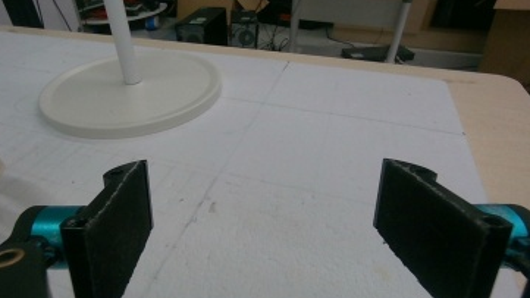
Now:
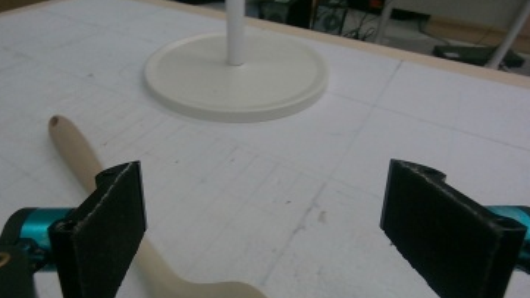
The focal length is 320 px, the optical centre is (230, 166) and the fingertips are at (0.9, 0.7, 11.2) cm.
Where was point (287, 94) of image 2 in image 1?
[180, 104]
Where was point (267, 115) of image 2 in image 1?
[163, 125]
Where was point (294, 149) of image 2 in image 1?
[188, 151]
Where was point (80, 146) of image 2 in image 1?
out of view
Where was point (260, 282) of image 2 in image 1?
[153, 276]
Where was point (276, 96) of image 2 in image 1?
[171, 106]
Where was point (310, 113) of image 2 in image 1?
[205, 118]
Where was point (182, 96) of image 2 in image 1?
[78, 119]
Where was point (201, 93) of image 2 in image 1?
[97, 114]
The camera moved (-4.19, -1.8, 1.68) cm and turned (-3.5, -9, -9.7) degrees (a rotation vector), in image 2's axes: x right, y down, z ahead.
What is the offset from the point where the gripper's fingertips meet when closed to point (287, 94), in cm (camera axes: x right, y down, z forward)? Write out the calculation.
Match in image 1: (180, 104)
Lens distortion: small
With the camera's turn undone = (180, 104) rotated by (3.5, 9, 9.7) degrees = (243, 81)
Shift in x = 243 − 287 = -44 px
Pixels from centre = 243 − 230 = 13 px
Depth = (focal length × move right − pixels from centre × move ahead) ÷ shift = (320 × (-4.19) − 13 × 1.68) ÷ (-44) = (-1340.8 − 21.84) ÷ (-44) = -1362.64 ÷ (-44) = 31.0 cm
Right of the camera = (x − centre x) × depth ÷ focal length = (287 − 230) × 31.0 ÷ 320 = 5.5 cm
Down from the camera = (y − centre y) × depth ÷ focal length = (94 − 166) × 31.0 ÷ 320 = -7.0 cm
From the fingertips = (right, down, depth) − fingertips = (5.5, -7.0, 31.0) − (0.9, 0.7, 11.2) = (4.6, -7.7, 19.8) cm
Between the fingers? no
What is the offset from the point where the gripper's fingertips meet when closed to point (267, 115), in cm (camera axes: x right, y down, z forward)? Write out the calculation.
Match in image 1: (163, 125)
Lens distortion: small
With the camera's turn undone = (163, 125) rotated by (3.5, 9, 9.7) degrees = (223, 100)
Shift in x = 223 − 267 = -44 px
Pixels from centre = 223 − 230 = -7 px
Depth = (focal length × move right − pixels from centre × move ahead) ÷ shift = (320 × (-4.19) − (-7) × 1.68) ÷ (-44) = (-1340.8 − (-11.76)) ÷ (-44) = -1329.04 ÷ (-44) = 30.2 cm
Right of the camera = (x − centre x) × depth ÷ focal length = (267 − 230) × 30.2 ÷ 320 = 3.5 cm
Down from the camera = (y − centre y) × depth ÷ focal length = (115 − 166) × 30.2 ÷ 320 = -4.8 cm
From the fingertips = (right, down, depth) − fingertips = (3.5, -4.8, 30.2) − (0.9, 0.7, 11.2) = (2.6, -5.5, 19.0) cm
Between the fingers? no
